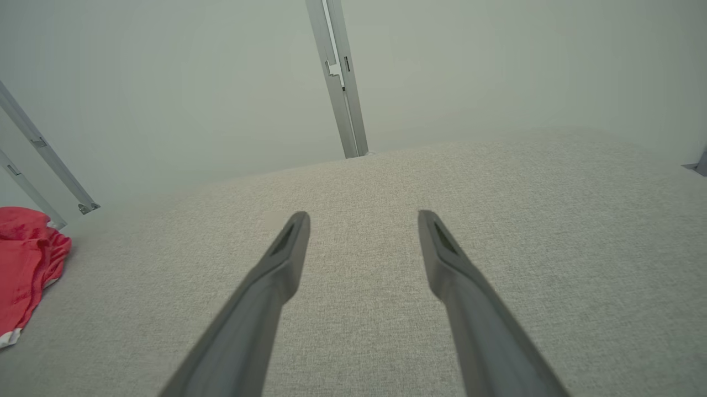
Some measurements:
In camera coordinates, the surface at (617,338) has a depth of 17.0 cm.
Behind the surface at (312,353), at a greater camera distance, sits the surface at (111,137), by 56.2 cm.
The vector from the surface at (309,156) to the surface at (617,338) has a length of 70.3 cm.
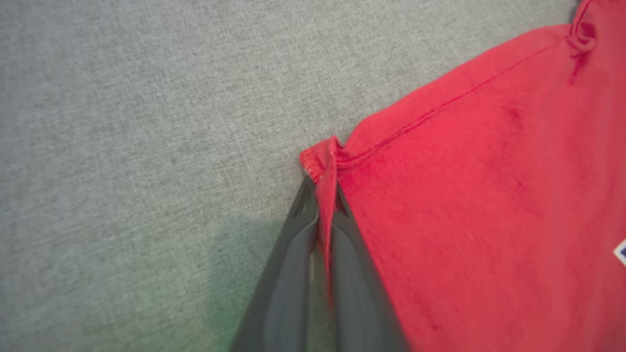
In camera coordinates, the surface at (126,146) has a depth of 8.4 cm.
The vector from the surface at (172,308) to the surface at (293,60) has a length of 10.2 cm.
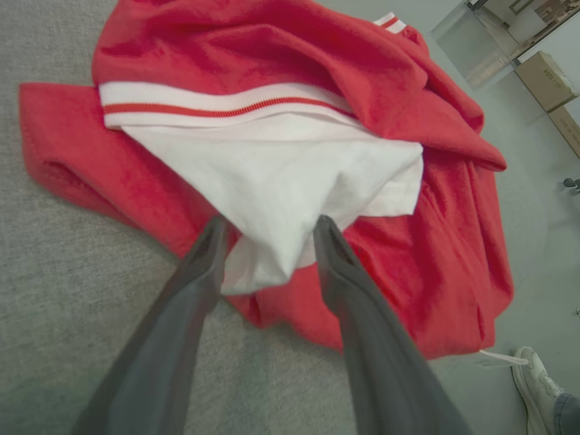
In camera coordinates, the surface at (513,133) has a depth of 181.3 cm.
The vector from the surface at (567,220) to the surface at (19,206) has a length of 223.7 cm.
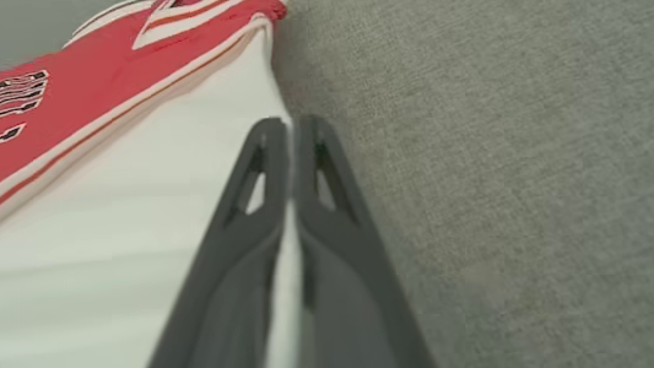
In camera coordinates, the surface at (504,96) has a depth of 17.7 cm.
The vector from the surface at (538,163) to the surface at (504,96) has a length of 2.5 cm.
